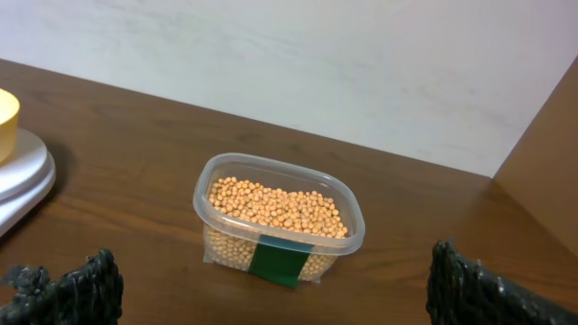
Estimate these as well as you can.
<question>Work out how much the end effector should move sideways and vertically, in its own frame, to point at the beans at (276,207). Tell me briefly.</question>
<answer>You'd move 0.7 cm to the right and 8.9 cm down.</answer>
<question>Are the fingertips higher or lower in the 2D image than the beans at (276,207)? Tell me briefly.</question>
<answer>In the 2D image, the fingertips appear lower than the beans at (276,207).</answer>
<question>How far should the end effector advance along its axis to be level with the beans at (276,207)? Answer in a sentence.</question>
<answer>Along where the gripper points, the separation between its tips and the beans at (276,207) is 19.2 cm.</answer>
